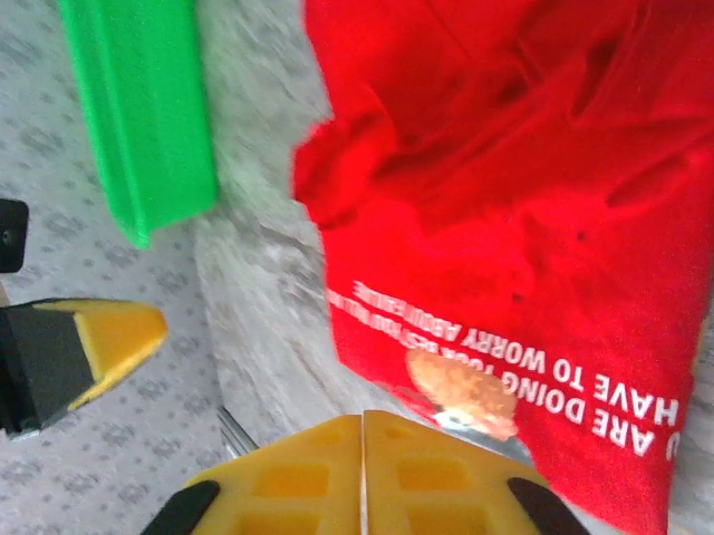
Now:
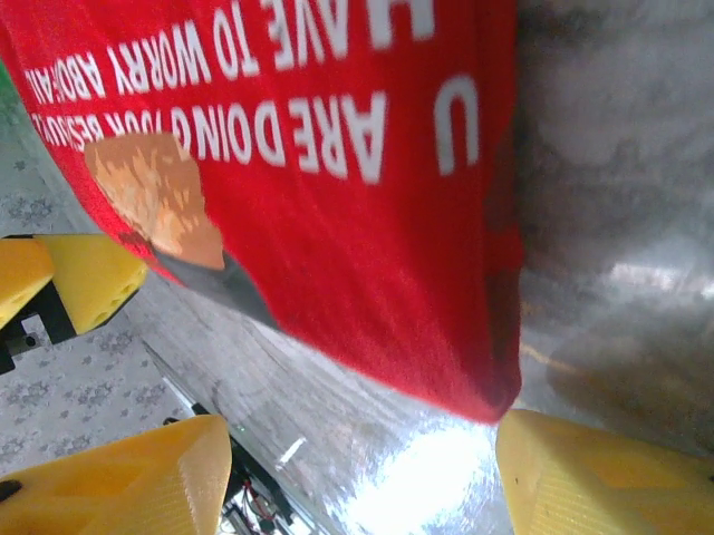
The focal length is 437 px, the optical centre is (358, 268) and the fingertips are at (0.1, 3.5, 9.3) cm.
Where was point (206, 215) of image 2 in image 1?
[511, 420]
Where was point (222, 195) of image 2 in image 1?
[528, 416]
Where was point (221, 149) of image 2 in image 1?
[535, 399]
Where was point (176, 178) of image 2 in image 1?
[495, 397]
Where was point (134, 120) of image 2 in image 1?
[464, 358]
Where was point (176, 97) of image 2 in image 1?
[512, 368]
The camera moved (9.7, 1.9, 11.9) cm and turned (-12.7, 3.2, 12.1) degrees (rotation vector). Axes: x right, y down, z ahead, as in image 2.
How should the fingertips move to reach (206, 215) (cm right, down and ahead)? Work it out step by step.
Match in image 1: (511, 420)
Lens distortion: small
With the camera's turn undone = (511, 420) rotated by (12.7, -3.2, -12.1) degrees = (495, 286)
Shift in x = 495 − 206 = 289 px
Pixels from centre = 495 − 358 = 137 px
Depth = (focal length × move right − pixels from centre × move ahead) ÷ shift = (437 × 9.7 − 137 × 11.9) ÷ 289 = (4238.9 − 1630.3) ÷ 289 = 2608.6 ÷ 289 = 9.0 cm
Right of the camera = (x − centre x) × depth ÷ focal length = (206 − 358) × 9.0 ÷ 437 = -3.1 cm
Down from the camera = (y − centre y) × depth ÷ focal length = (215 − 268) × 9.0 ÷ 437 = -1.1 cm
From the fingertips = (right, down, depth) − fingertips = (-3.1, -1.1, 9.0) − (0.1, 3.5, 9.3) = (-3.2, -4.6, -0.3) cm
If I closed now, would that point be between the fingertips? no
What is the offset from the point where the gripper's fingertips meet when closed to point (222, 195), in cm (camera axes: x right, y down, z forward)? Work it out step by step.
Match in image 1: (528, 416)
Lens distortion: small
With the camera's turn undone = (528, 416) rotated by (12.7, -3.2, -12.1) degrees = (510, 279)
Shift in x = 510 − 222 = 288 px
Pixels from centre = 510 − 358 = 152 px
Depth = (focal length × move right − pixels from centre × move ahead) ÷ shift = (437 × 9.7 − 152 × 11.9) ÷ 288 = (4238.9 − 1808.8) ÷ 288 = 2430.1 ÷ 288 = 8.4 cm
Right of the camera = (x − centre x) × depth ÷ focal length = (222 − 358) × 8.4 ÷ 437 = -2.6 cm
Down from the camera = (y − centre y) × depth ÷ focal length = (195 − 268) × 8.4 ÷ 437 = -1.4 cm
From the fingertips = (right, down, depth) − fingertips = (-2.6, -1.4, 8.4) − (0.1, 3.5, 9.3) = (-2.7, -4.9, -0.9) cm
If I closed now, would that point be between the fingertips? no
